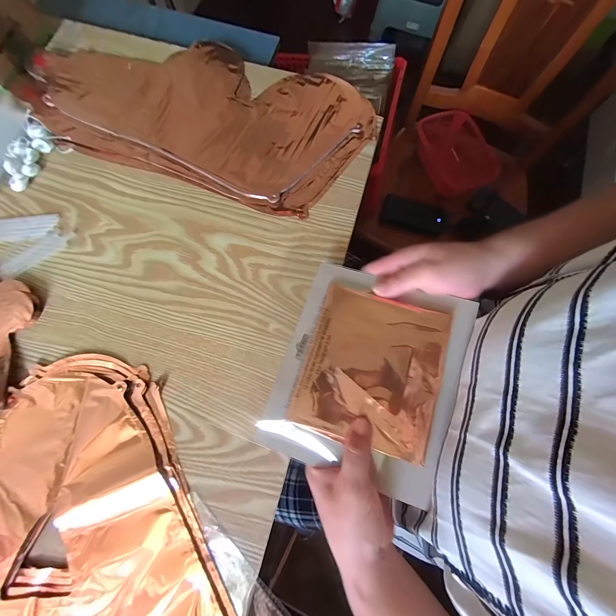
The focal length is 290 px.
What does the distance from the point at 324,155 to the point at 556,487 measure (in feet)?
1.31

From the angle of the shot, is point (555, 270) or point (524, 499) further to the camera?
point (555, 270)

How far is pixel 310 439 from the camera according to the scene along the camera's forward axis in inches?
10.13

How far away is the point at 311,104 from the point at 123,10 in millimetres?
358

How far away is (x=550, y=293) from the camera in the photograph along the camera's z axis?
0.22m

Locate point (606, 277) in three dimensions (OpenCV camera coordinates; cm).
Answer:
(19.3, -2.0, 18.6)

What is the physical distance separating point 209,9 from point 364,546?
6.559ft

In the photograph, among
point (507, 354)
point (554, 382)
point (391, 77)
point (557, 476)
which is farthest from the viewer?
point (391, 77)

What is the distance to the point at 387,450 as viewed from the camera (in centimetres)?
25.3

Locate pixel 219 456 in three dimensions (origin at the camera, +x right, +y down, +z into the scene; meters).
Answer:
(-0.094, 0.157, 0.305)

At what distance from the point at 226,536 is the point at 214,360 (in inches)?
6.86

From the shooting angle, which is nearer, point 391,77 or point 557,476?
point 557,476

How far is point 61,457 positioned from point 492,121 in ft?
3.69

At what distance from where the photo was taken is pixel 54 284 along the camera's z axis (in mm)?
351

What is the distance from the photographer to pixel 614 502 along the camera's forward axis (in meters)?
0.13

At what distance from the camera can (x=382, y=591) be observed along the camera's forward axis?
223 mm

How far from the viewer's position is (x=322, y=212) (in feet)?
1.22

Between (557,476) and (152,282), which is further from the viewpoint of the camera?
(152,282)

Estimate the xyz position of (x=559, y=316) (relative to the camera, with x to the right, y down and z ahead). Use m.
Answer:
(0.169, 0.006, 0.194)

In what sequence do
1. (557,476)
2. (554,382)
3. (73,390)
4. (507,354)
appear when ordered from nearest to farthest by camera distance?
(557,476) → (554,382) → (507,354) → (73,390)

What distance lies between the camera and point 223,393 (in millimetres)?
320

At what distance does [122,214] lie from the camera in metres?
0.37

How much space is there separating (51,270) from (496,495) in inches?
19.43
